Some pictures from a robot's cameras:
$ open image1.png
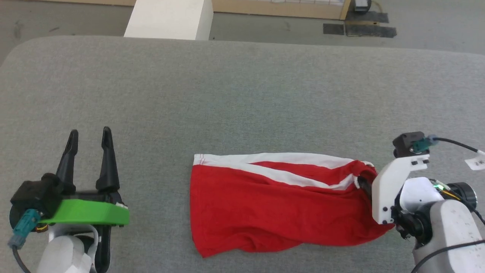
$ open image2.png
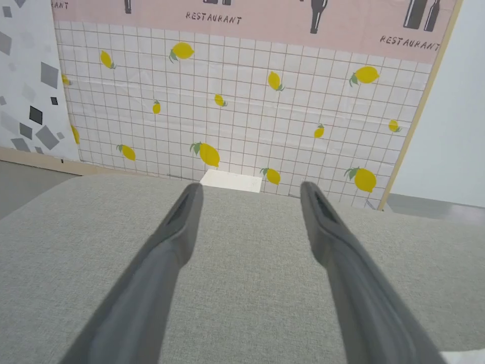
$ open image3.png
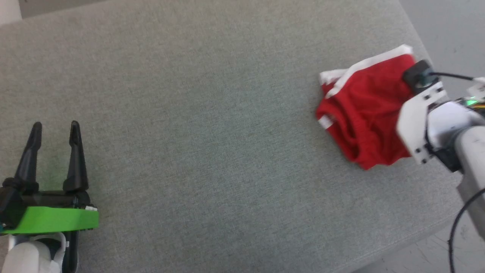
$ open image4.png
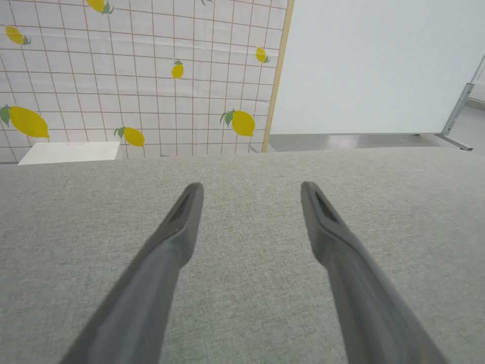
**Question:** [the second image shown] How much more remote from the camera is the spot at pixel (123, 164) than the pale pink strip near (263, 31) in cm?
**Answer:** 26.6 centimeters.

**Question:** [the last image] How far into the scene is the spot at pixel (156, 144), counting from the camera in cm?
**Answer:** 70.5 centimeters.

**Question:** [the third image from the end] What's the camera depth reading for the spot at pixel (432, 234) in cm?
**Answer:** 36.2 centimeters.

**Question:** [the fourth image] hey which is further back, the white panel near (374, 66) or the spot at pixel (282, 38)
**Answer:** The white panel near (374, 66).

